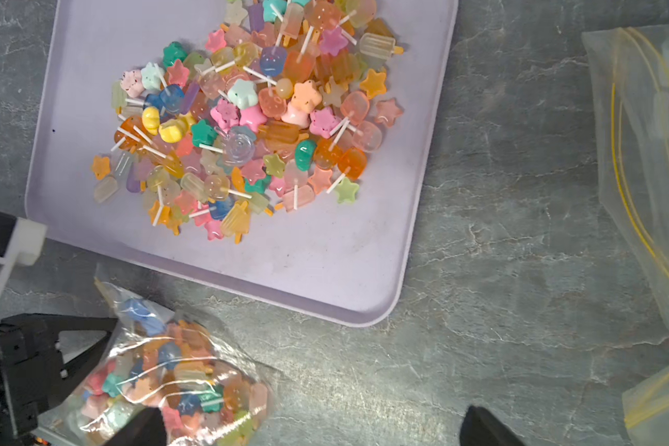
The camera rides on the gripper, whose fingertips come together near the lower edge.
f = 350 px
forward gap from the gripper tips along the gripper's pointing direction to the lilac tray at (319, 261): 189 mm
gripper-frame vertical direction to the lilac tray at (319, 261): down
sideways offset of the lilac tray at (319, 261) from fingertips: 7 mm to the right
